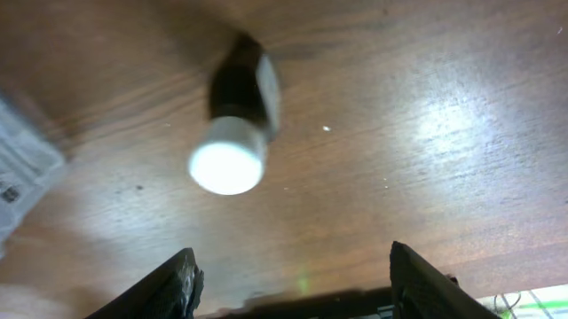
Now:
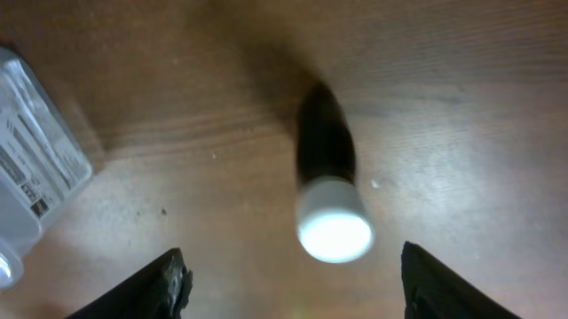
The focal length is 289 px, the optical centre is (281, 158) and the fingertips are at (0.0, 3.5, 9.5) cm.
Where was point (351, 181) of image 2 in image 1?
[251, 118]
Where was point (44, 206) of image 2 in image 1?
[15, 194]
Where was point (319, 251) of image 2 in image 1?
[223, 188]
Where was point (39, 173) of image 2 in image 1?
[2, 163]
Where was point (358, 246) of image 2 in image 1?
[254, 179]
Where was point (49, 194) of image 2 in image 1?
[17, 182]
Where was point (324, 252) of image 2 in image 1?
[226, 187]
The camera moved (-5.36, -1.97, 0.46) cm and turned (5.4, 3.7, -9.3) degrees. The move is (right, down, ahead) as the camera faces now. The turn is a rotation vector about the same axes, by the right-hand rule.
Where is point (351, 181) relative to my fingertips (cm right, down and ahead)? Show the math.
Same point in image 1: (251, 118)
Lens distortion: small
Without the rotation = (251, 118) rotated by (-5.4, -3.7, 9.3) degrees = (237, 139)
Parallax in x = 237 - 351 = -114 px
Pixels from centre = 237 - 281 = -44 px
Depth = (focal length * move right - pixels from centre * move ahead) / parallax = (289 * (-5.36) - (-44) * 0.46) / (-114) = (-1549.04 - (-20.24)) / (-114) = -1528.8 / (-114) = 13.4 cm
Right of the camera = (x - centre x) * depth / focal length = (351 - 281) * 13.4 / 289 = 3.2 cm
Down from the camera = (y - centre y) * depth / focal length = (181 - 158) * 13.4 / 289 = 1.1 cm
From the fingertips = (right, down, depth) - fingertips = (3.2, 1.1, 13.4) - (0.0, 3.5, 9.5) = (3.2, -2.4, 3.9) cm
Would the fingertips close on that exact spot? no
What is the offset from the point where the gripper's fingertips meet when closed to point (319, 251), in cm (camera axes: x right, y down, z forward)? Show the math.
Same point in image 1: (223, 188)
Lens distortion: small
Without the rotation = (223, 188) rotated by (-5.4, -3.7, 9.3) degrees = (196, 205)
Parallax in x = 196 - 319 = -123 px
Pixels from centre = 196 - 281 = -85 px
Depth = (focal length * move right - pixels from centre * move ahead) / parallax = (289 * (-5.36) - (-85) * 0.46) / (-123) = (-1549.04 - (-39.1)) / (-123) = -1509.94 / (-123) = 12.3 cm
Right of the camera = (x - centre x) * depth / focal length = (319 - 281) * 12.3 / 289 = 1.6 cm
Down from the camera = (y - centre y) * depth / focal length = (251 - 158) * 12.3 / 289 = 4.0 cm
From the fingertips = (right, down, depth) - fingertips = (1.6, 4.0, 12.3) - (0.0, 3.5, 9.5) = (1.6, 0.5, 2.8) cm
Would the fingertips close on that exact spot? no
